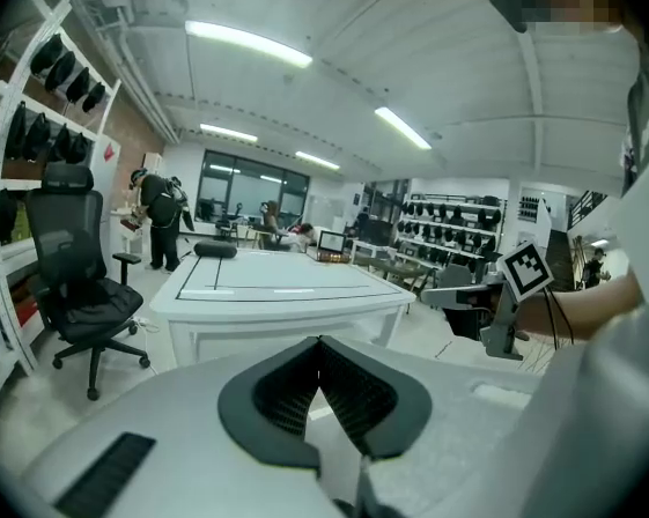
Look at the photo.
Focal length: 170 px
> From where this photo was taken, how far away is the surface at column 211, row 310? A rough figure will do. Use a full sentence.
The surface at column 211, row 310 lies at roughly 30 centimetres from the camera.
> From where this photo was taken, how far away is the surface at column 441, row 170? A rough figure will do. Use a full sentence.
The surface at column 441, row 170 lies at roughly 343 centimetres from the camera.
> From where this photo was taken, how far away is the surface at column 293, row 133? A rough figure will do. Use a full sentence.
The surface at column 293, row 133 lies at roughly 324 centimetres from the camera.
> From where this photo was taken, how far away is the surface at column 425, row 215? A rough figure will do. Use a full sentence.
The surface at column 425, row 215 lies at roughly 324 centimetres from the camera.
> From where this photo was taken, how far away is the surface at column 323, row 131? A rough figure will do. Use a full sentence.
The surface at column 323, row 131 lies at roughly 315 centimetres from the camera.
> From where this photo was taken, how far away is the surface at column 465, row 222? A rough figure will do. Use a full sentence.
The surface at column 465, row 222 lies at roughly 261 centimetres from the camera.
